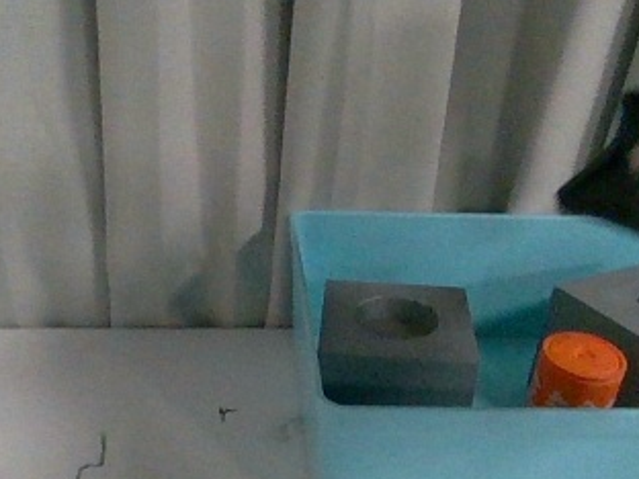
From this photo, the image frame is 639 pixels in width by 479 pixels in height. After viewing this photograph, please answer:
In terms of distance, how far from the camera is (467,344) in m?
0.458

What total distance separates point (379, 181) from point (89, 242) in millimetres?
207

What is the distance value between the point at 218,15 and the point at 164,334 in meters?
0.239

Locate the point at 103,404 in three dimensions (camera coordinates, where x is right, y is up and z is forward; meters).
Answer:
(-0.144, -0.110, 0.529)

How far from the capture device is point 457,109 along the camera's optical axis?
0.575 metres

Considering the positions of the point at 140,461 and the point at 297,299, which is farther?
the point at 297,299

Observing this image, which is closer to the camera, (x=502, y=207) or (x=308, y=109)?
(x=308, y=109)

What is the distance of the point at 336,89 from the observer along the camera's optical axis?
21.06 inches

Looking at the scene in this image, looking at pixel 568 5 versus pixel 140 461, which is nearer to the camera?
pixel 140 461

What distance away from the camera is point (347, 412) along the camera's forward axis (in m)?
0.373

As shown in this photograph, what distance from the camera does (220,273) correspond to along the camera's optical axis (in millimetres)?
594

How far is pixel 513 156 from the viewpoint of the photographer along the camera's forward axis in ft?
1.952

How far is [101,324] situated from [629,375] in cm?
36.5

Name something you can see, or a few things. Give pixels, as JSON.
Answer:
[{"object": "blue box", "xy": [574, 471]}]

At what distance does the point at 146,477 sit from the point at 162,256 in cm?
17.1

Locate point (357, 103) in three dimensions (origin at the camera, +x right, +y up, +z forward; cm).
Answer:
(2.3, 8.5, 54.1)

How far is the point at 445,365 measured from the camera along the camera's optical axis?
0.443m

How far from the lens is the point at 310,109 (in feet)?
1.762
